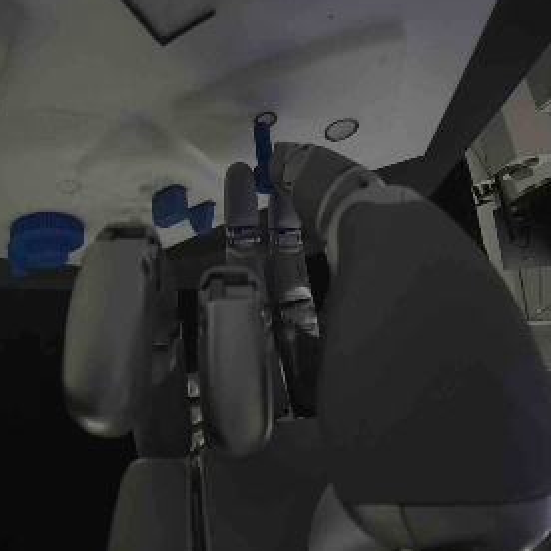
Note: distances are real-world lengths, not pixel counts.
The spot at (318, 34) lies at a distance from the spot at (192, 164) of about 106 millimeters.
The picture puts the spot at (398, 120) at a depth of 163 millimeters.
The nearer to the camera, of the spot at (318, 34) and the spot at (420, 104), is the spot at (318, 34).
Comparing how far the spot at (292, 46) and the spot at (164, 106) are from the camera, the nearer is the spot at (292, 46).
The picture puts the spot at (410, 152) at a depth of 222 millimeters.
